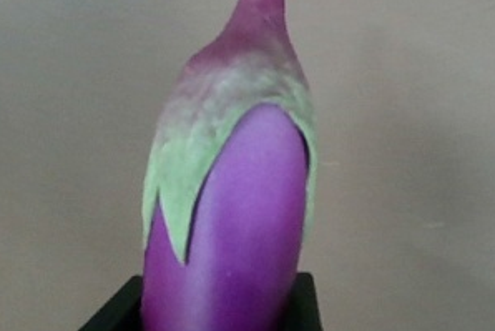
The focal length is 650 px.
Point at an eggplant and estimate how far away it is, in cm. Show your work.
Position in the image: (230, 175)
Edges: (143, 207), (305, 224)
Apparent size = sqrt((305 - 143)^2 + (224 - 207)^2) = 163 px
Physical size: about 3.2 cm
Distance = focal length * physical size / apparent size = 650 * 3.2 / 163 = 12.8 cm
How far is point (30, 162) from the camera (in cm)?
28.3
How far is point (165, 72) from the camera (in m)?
0.268
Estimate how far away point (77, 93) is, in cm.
27.6
